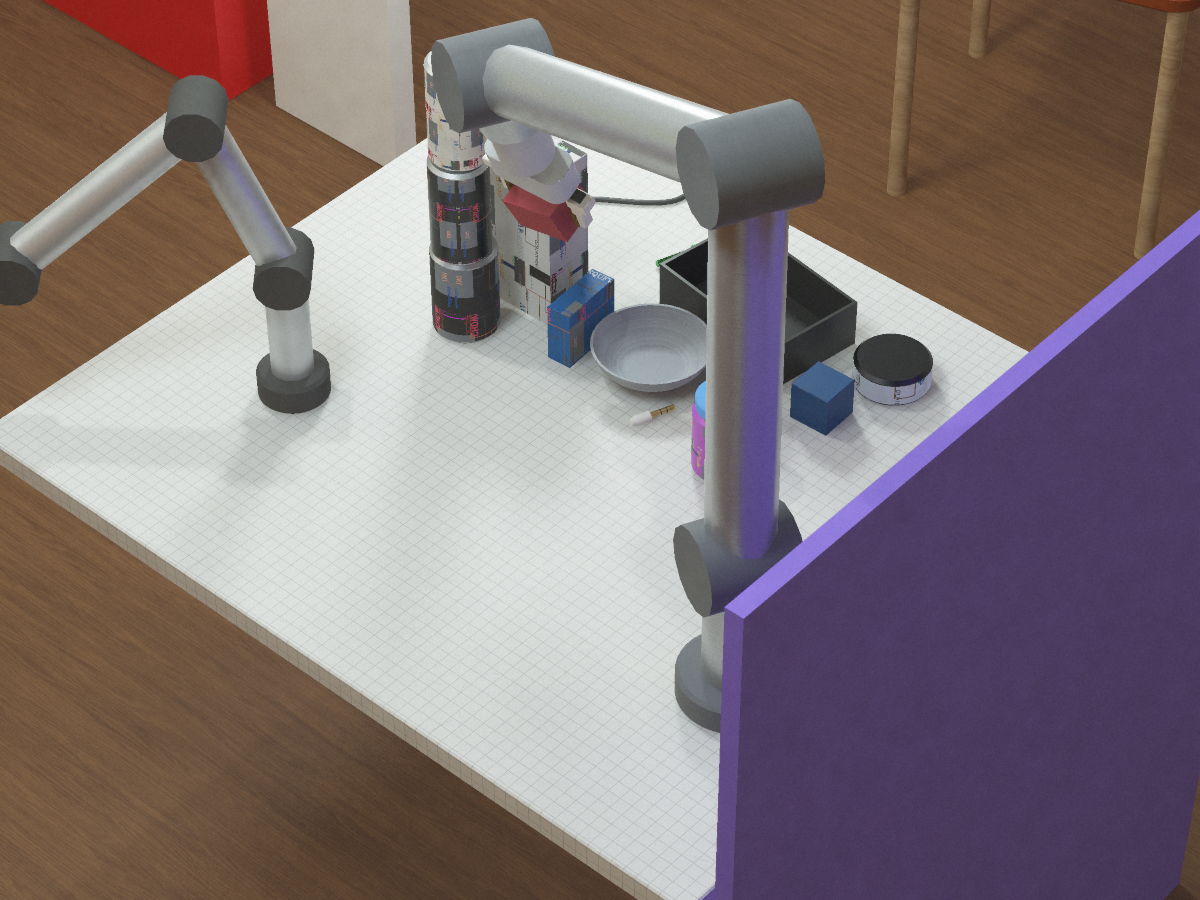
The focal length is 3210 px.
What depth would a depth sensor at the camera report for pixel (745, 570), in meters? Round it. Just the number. 2.9
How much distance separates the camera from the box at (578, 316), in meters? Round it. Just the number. 3.4
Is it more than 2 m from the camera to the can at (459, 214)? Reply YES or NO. YES
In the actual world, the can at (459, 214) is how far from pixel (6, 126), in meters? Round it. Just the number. 1.7
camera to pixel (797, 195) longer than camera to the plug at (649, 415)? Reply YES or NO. NO
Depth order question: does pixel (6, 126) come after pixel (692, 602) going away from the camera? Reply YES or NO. YES
